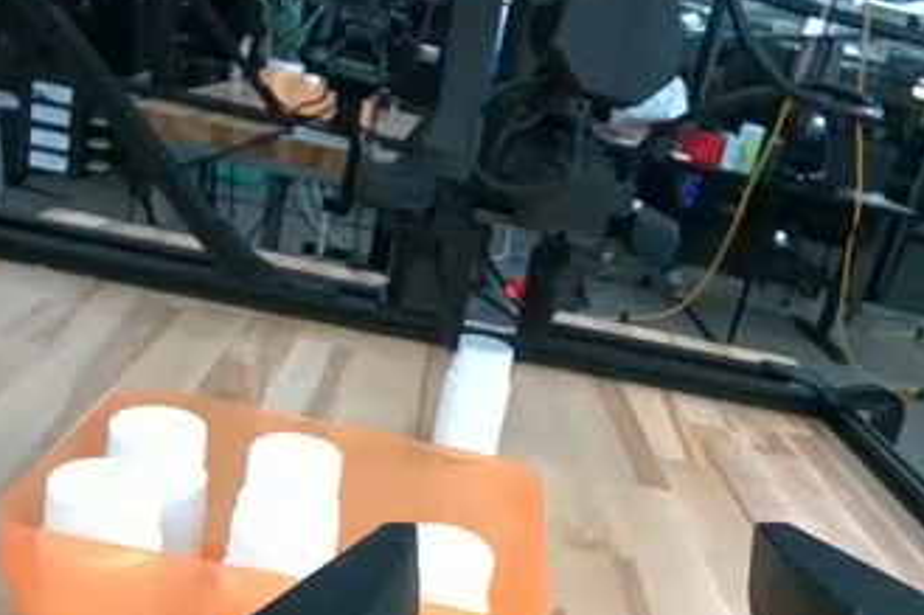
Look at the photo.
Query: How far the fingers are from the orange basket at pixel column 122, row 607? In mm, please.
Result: Approximately 234 mm.
